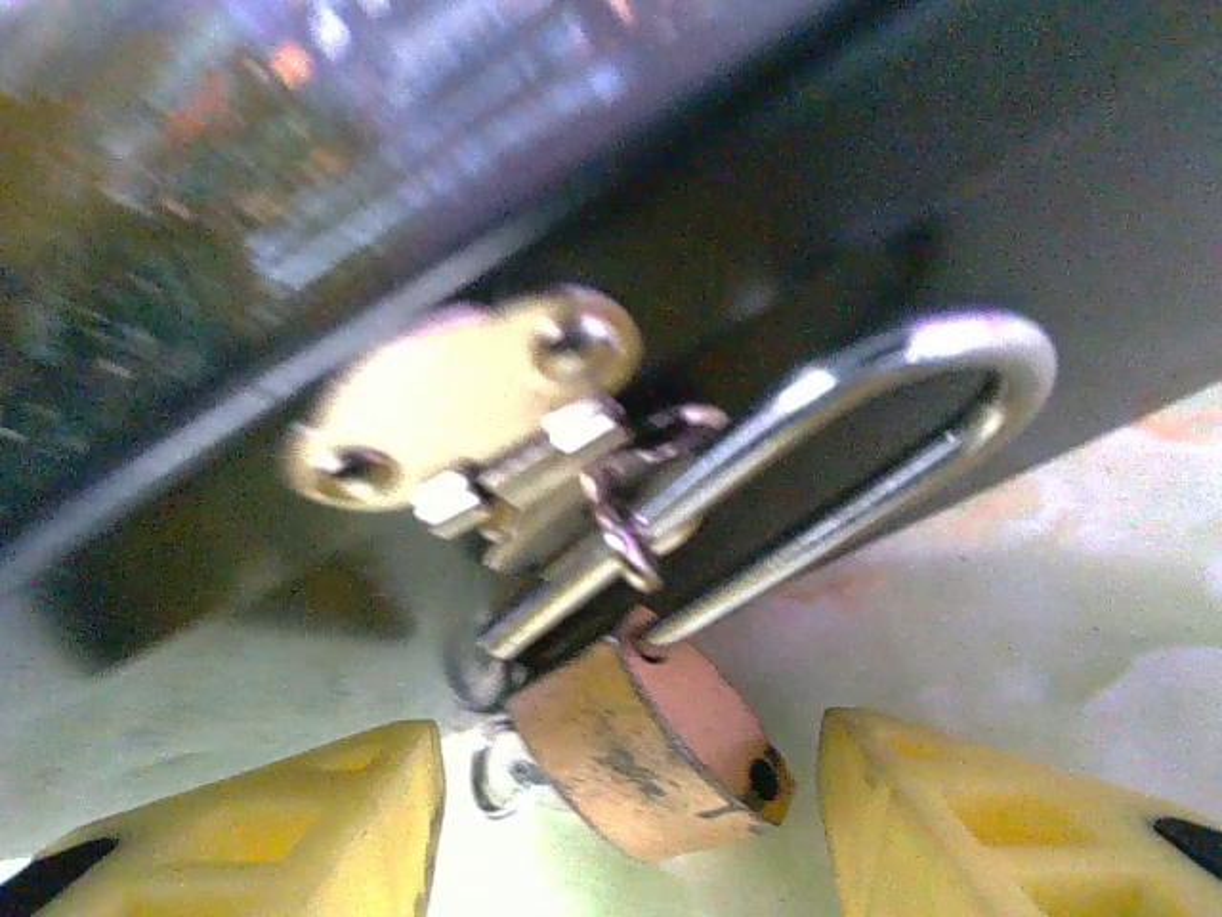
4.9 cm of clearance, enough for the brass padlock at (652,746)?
Yep
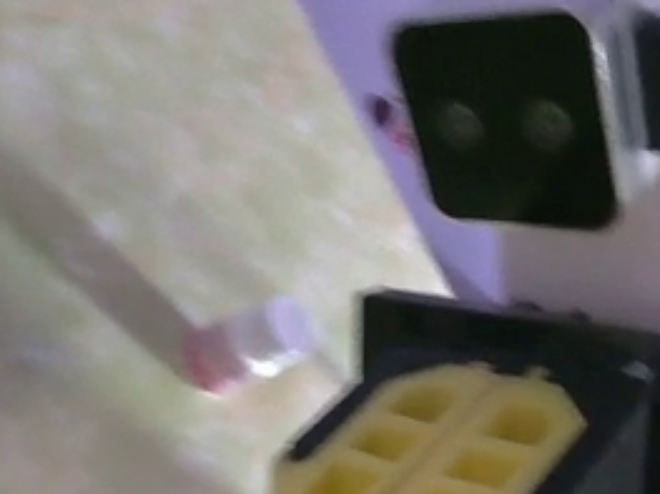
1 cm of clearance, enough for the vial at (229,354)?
Nope
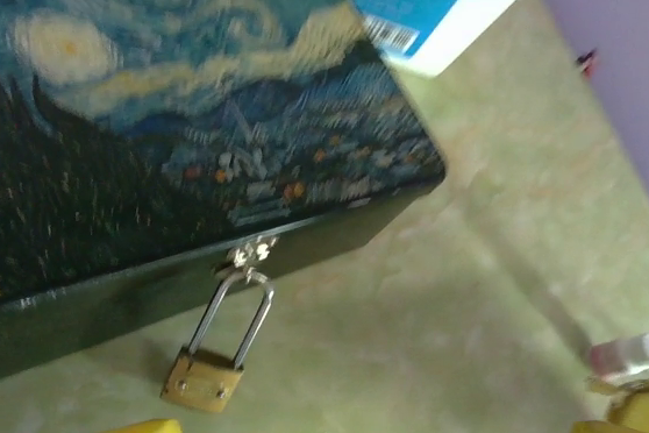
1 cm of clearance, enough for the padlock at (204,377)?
Nope
